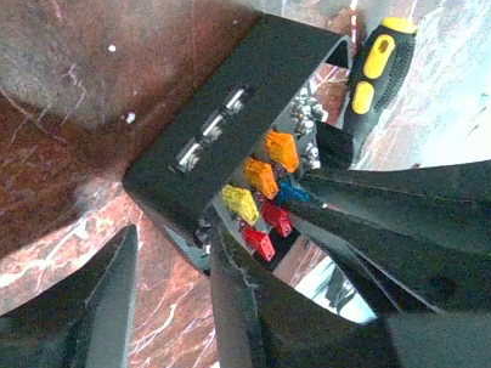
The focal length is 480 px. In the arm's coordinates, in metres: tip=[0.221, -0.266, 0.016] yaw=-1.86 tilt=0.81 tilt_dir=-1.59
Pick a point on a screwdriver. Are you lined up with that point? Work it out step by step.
Screwdriver: at (381, 68)
Spot straight below the gripper: (145, 224)
Offset right in the picture ≈ 0.161 m
Offset up in the picture ≈ -0.002 m
Picture right, in the arm's axes = (cos(yaw), sin(yaw)) = (cos(-1.86), sin(-1.86)) = (-0.285, -0.958)
Picture up, in the arm's axes = (-sin(yaw), cos(yaw)) = (0.958, -0.285)
Move = offset right × picture right + offset up × picture up = 0.161 × (-0.285, -0.958) + (-0.002) × (0.958, -0.285) = (-0.048, -0.154) m
New position = tip + move = (0.221, -0.266) + (-0.048, -0.154) = (0.173, -0.420) m
Distance to move = √((-0.048)² + (-0.154)²) = 0.161 m
Lined up (within 0.02 m)? 0.161 ≥ 0.02, so no
